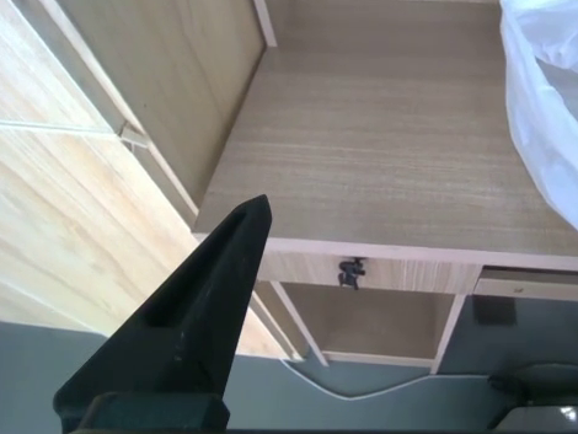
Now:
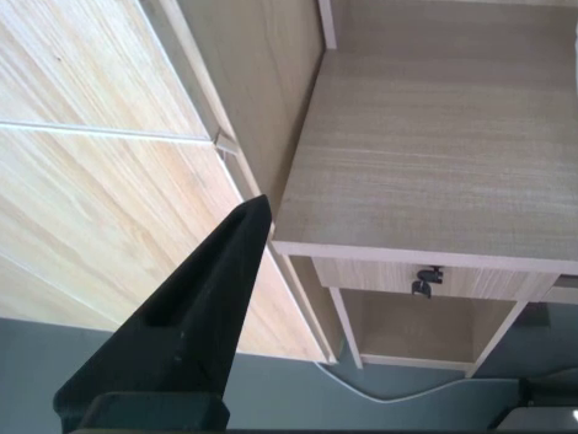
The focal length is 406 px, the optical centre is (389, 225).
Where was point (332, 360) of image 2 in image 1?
[297, 358]
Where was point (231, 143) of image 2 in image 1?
[140, 135]
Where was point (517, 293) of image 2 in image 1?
[447, 285]
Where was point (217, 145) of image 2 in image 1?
[122, 138]
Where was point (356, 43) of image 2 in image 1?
[297, 41]
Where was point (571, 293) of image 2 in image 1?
[500, 285]
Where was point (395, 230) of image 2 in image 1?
[312, 222]
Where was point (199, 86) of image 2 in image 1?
[95, 79]
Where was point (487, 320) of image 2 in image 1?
[442, 316]
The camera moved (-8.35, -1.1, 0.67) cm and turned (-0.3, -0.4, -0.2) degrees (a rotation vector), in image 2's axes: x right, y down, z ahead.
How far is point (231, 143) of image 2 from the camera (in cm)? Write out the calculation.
In image 1: (140, 135)
Lens distortion: small
Without the rotation = (140, 135) rotated by (0.3, 0.4, 0.2) degrees = (144, 132)
Parallax in x = 144 − 231 = -87 px
Pixels from centre = 144 − 389 = -245 px
Depth = (focal length × move right − pixels from centre × move ahead) / parallax = (406 × (-8.35) − (-245) × 0.67) / (-87) = (-3390.1 − (-164.15)) / (-87) = -3225.95 / (-87) = 37.1 cm
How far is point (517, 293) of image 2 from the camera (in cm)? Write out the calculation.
In image 1: (447, 285)
Lens distortion: small
Without the rotation = (447, 285) rotated by (0.3, 0.4, 0.2) degrees = (450, 283)
Parallax in x = 450 − 517 = -67 px
Pixels from centre = 450 − 389 = 61 px
Depth = (focal length × move right − pixels from centre × move ahead) / parallax = (406 × (-8.35) − 61 × 0.67) / (-67) = (-3390.1 − 40.87) / (-67) = -3430.97 / (-67) = 51.2 cm
